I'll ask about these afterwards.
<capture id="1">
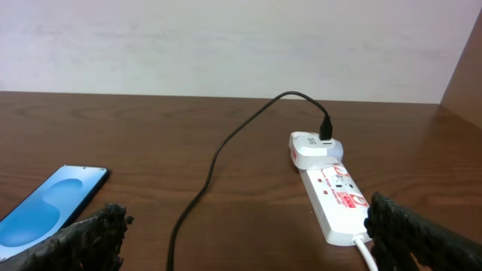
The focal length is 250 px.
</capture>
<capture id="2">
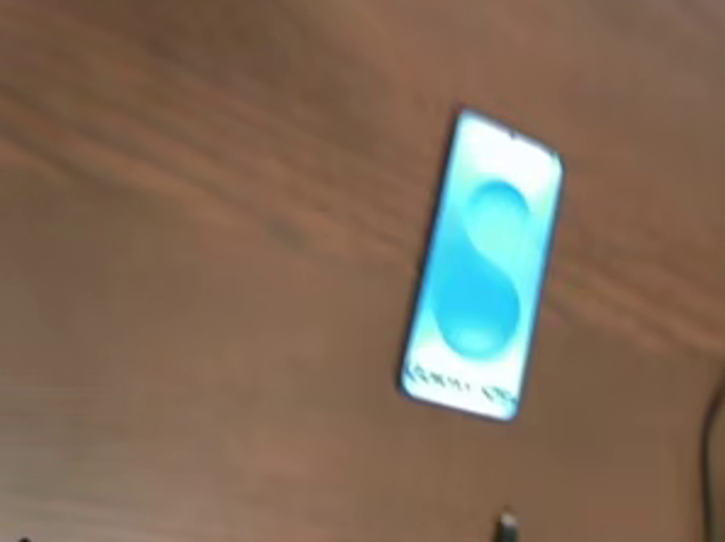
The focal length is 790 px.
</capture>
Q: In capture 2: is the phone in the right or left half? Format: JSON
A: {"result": "right"}
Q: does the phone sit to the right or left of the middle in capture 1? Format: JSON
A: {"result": "left"}
